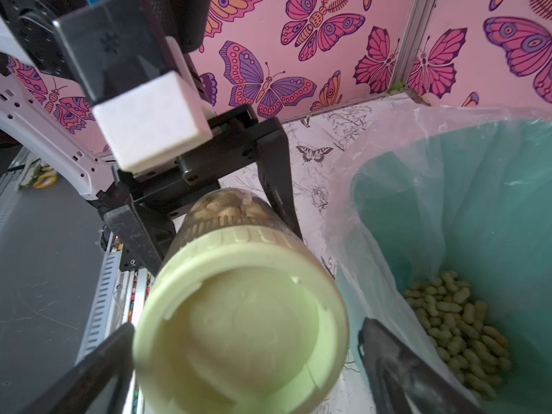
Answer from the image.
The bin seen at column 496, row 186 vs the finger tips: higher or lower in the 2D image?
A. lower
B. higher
B
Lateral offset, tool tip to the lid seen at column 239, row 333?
Left: 0.004 meters
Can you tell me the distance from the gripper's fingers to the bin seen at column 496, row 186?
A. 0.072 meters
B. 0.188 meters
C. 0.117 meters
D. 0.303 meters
D
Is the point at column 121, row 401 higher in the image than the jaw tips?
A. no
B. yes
A
